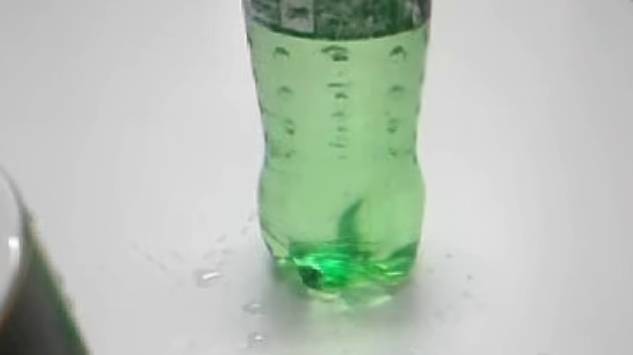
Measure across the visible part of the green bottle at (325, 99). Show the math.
Real size ≈ 5.2 cm
Edge pixels: (259, 99), (420, 99)
Size in the image = 420 - 259 = 161 px
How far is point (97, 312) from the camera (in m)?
0.302
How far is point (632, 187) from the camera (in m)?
0.382
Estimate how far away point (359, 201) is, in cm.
29.3
